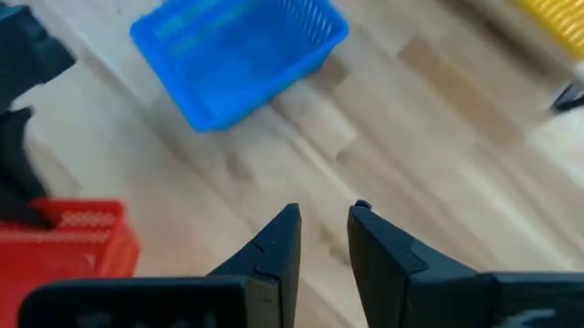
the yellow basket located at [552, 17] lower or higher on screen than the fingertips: Higher.
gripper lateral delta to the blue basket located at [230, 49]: 8 cm left.
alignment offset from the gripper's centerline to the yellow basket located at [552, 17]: 21 cm right, then 9 cm up.
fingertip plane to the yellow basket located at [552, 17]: 18 cm.
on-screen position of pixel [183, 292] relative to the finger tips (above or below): Below.
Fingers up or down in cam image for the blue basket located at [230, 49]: Up.
